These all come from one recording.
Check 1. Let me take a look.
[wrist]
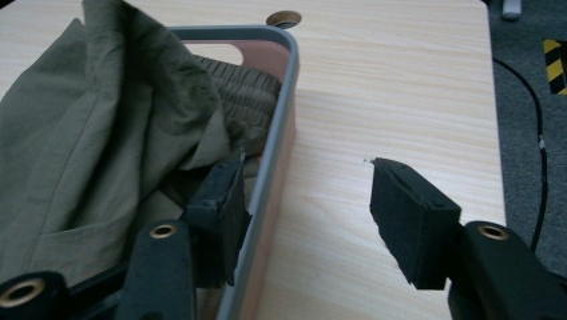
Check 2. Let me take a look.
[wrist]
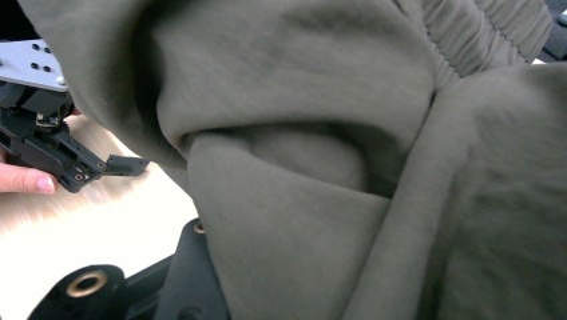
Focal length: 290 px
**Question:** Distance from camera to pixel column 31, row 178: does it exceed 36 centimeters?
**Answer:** no

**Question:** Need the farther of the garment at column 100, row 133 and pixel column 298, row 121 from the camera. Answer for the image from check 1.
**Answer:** pixel column 298, row 121

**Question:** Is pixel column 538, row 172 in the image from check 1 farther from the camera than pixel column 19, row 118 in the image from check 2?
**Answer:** yes

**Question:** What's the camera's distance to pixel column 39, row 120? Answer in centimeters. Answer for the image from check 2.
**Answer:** ~24.0 centimeters

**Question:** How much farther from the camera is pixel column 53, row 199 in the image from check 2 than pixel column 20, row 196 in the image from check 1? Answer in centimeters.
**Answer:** 14.5 centimeters

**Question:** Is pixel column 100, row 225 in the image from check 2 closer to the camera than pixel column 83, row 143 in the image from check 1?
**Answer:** no

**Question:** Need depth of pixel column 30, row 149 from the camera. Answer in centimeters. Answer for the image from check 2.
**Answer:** ~23.3 centimeters

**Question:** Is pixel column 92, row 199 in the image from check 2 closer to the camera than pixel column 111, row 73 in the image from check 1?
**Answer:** no

